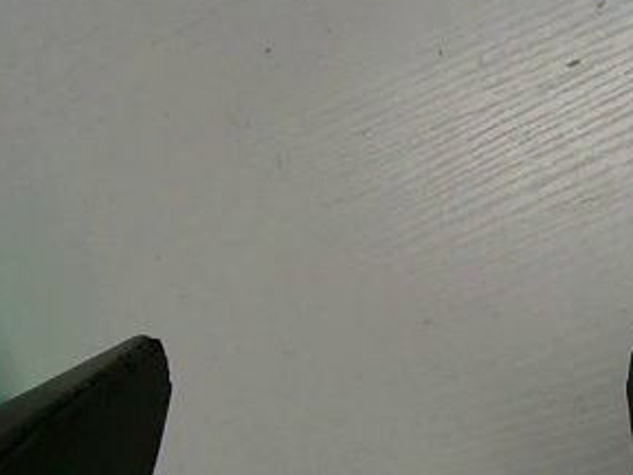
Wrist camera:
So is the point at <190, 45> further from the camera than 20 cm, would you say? Yep
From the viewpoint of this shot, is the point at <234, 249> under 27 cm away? Nope
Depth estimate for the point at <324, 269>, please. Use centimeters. Around 35 cm
